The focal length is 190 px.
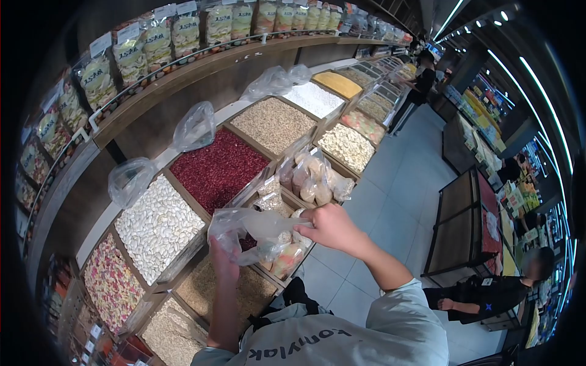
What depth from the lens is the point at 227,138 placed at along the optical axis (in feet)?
2.409

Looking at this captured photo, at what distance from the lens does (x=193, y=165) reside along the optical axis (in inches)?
24.84

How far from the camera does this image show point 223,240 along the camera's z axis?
44.8 centimetres

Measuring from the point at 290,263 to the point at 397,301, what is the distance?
1.505ft

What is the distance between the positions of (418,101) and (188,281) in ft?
10.768

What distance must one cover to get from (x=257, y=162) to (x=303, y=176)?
252 millimetres

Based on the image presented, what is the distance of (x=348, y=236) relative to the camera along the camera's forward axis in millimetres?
343

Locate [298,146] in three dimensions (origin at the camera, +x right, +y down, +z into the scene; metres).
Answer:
(-0.015, -0.234, 0.883)

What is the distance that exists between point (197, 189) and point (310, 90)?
911 millimetres

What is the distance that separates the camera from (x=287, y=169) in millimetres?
887

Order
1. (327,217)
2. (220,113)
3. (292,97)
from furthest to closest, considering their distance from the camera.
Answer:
(292,97), (220,113), (327,217)

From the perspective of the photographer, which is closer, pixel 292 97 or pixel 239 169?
pixel 239 169

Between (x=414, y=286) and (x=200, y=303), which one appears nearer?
(x=414, y=286)

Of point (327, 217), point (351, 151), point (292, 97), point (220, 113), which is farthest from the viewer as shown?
point (351, 151)

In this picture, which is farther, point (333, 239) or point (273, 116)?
point (273, 116)

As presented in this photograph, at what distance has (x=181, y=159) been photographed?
62.8 centimetres

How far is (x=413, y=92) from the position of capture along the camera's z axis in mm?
2158

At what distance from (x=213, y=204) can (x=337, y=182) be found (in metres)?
0.586

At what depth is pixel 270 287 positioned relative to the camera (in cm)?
66.9

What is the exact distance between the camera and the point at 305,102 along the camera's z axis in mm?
971

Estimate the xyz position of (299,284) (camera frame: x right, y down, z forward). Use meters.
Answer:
(-0.022, 0.708, 1.370)

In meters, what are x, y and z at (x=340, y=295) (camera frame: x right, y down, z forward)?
(0.359, 0.944, 1.550)

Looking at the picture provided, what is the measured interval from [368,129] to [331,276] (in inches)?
52.34
